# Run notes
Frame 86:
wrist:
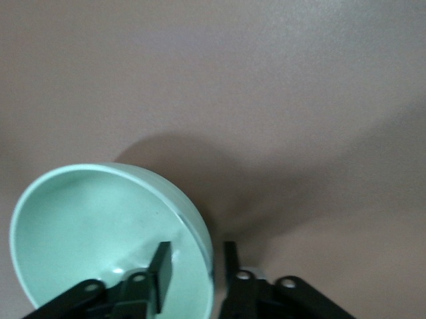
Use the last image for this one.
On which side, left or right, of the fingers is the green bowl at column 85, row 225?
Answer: left
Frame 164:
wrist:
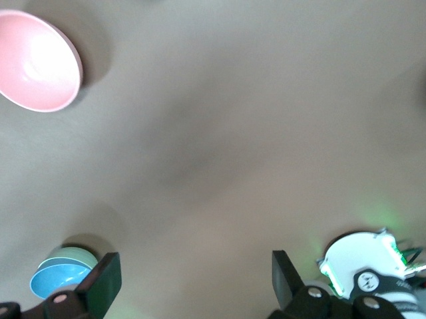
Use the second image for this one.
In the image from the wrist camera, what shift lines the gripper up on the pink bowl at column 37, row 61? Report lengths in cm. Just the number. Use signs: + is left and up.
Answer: (+26.3, +18.6)
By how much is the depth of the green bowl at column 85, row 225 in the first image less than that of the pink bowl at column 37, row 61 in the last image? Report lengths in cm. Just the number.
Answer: 21.7
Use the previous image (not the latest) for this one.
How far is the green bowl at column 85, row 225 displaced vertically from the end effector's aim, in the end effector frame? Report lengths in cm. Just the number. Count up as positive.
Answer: +1.2
